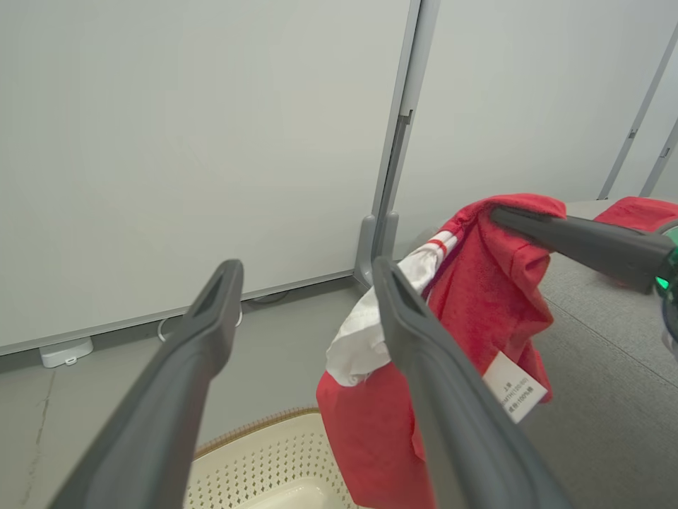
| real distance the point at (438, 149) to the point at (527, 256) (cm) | 79.3 |
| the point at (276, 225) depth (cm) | 76.6 |
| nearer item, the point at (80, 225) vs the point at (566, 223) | point at (566, 223) |
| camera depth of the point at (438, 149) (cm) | 90.3 |
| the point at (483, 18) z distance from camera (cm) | 76.4 |
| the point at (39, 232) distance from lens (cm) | 53.1 |
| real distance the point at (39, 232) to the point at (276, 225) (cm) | 42.8 |
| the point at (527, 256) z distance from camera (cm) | 17.8 |
